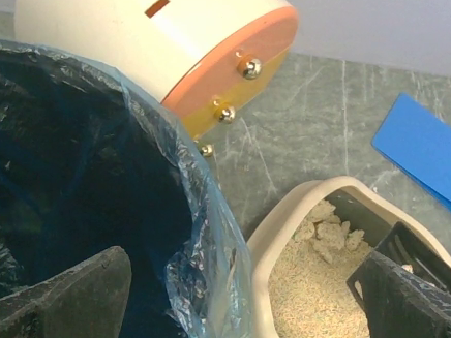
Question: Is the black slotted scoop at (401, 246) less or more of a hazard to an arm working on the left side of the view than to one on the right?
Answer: less

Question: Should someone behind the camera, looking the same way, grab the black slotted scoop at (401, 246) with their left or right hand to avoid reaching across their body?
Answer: right

